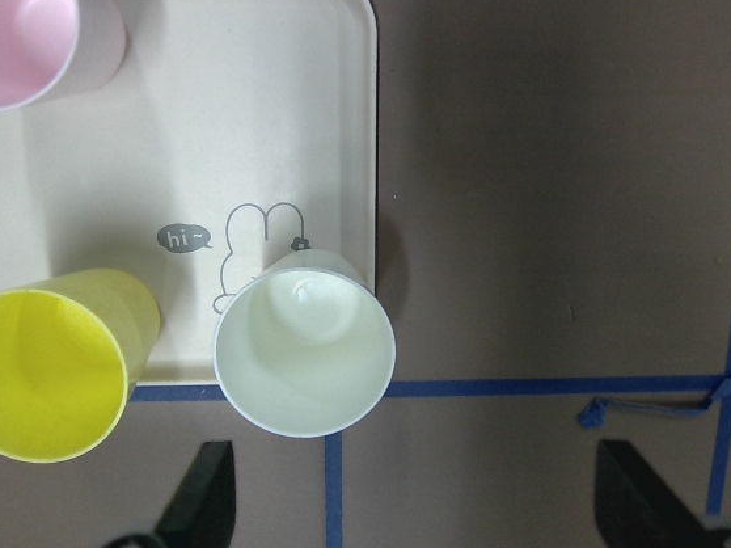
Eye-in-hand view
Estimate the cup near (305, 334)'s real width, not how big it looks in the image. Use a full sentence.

For the cup near (305, 334), the width is 83 millimetres.

